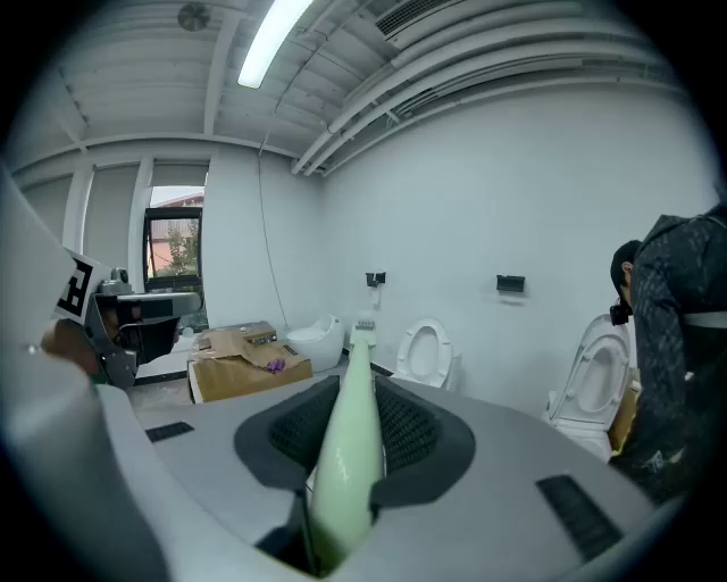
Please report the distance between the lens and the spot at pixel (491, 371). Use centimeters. 100 cm
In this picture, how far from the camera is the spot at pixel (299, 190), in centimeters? 213 cm
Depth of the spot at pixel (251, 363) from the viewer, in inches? 37 in
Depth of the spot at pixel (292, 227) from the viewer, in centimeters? 215 cm
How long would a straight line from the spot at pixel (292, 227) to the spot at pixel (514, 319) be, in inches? 99 in
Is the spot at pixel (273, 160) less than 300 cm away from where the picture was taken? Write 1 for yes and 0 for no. 1
